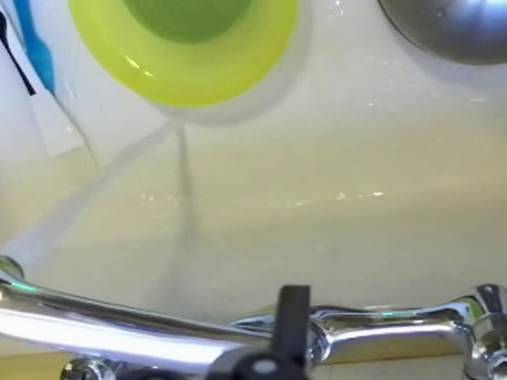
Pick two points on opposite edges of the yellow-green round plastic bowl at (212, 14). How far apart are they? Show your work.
Physical size ~ 18.2 cm
Edge pixels: (71, 14), (296, 14)
Size in the image = 296 - 71 = 225 px
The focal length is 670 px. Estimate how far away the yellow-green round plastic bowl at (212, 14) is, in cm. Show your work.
Depth = focal length * physical size / size in the image = 670 * 18.2 / 225 = 54.2 cm
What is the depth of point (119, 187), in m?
0.650
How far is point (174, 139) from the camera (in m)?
0.627
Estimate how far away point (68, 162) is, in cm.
64.4
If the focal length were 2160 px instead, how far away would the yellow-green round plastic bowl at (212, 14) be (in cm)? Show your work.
Depth = focal length * physical size / size in the image = 2160 * 18.2 / 225 = 174.7 cm
